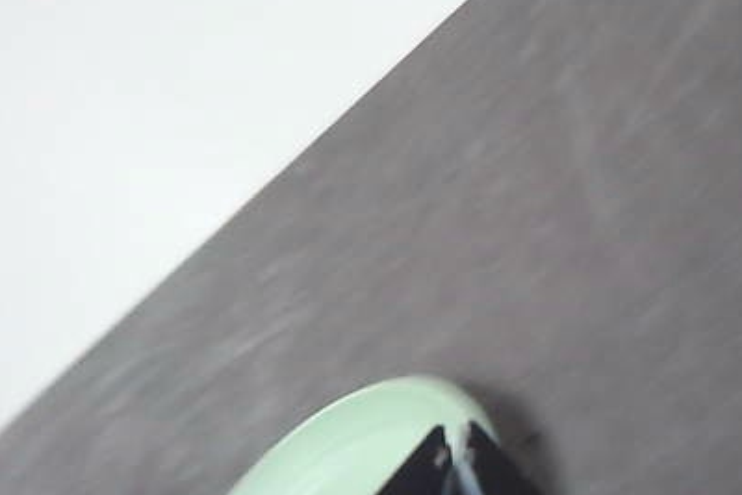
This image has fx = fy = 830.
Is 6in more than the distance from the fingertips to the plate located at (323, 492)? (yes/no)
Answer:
no
